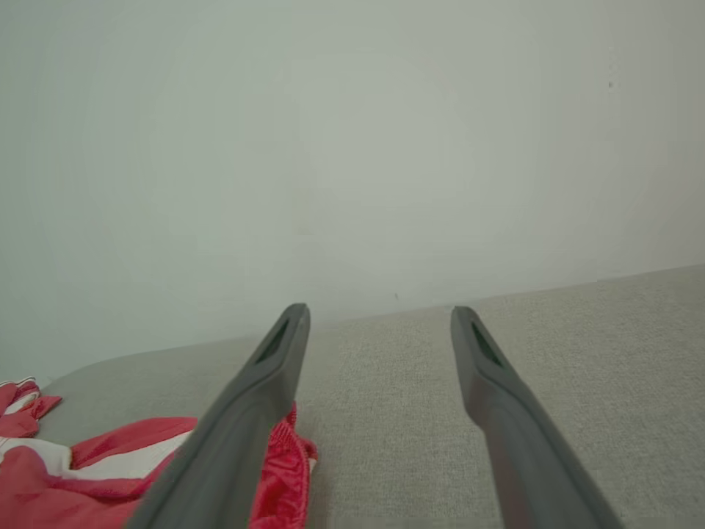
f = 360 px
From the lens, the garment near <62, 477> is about twenty-seven centimetres away.
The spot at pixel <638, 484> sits seventeen centimetres from the camera.
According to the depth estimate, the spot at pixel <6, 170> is seventy-seven centimetres from the camera.
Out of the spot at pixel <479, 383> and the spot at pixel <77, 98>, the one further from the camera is the spot at pixel <77, 98>.
